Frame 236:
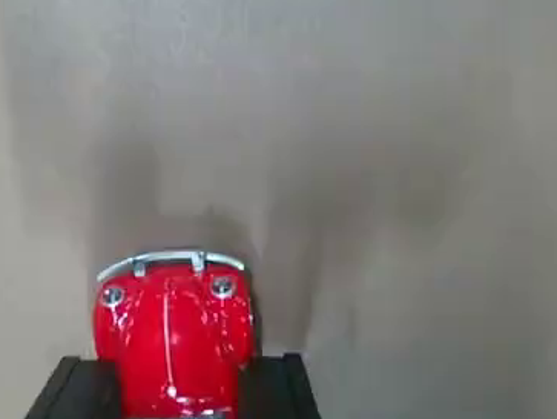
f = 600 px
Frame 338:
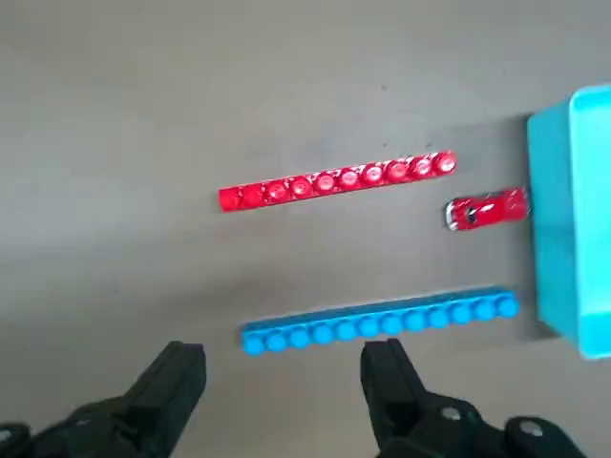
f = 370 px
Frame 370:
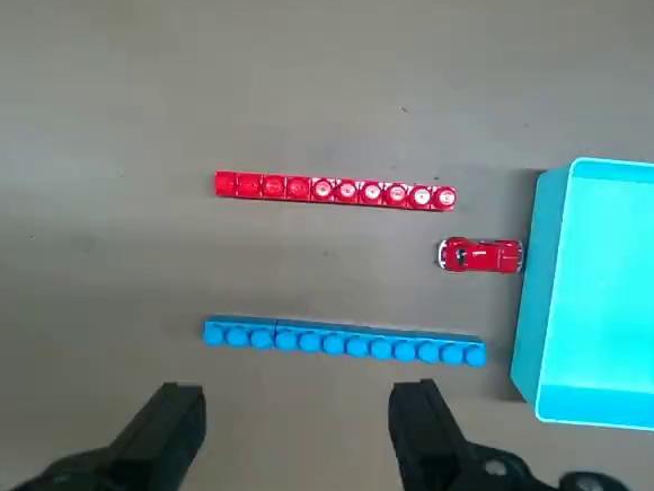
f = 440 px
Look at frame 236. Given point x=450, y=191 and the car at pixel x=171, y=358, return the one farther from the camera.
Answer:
point x=450, y=191
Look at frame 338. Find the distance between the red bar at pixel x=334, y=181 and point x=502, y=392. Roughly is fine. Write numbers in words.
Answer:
forty-one centimetres
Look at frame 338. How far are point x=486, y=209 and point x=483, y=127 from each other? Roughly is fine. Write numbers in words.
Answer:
eleven centimetres
